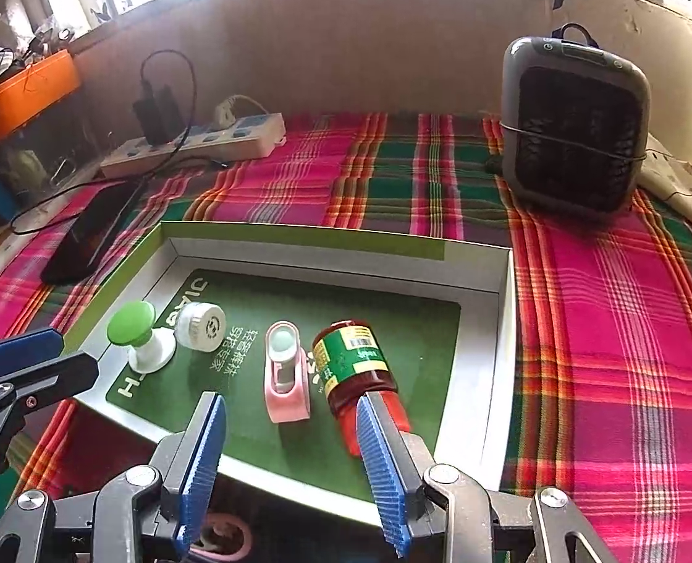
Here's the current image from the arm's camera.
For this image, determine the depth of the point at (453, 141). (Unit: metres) About 0.372 m
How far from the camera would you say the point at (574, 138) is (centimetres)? About 22.4 cm
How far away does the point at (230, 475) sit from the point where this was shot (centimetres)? About 12.6 cm
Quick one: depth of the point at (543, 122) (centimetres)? About 23.1 cm
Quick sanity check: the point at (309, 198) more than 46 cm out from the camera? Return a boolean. False
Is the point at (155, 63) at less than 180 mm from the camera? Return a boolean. False
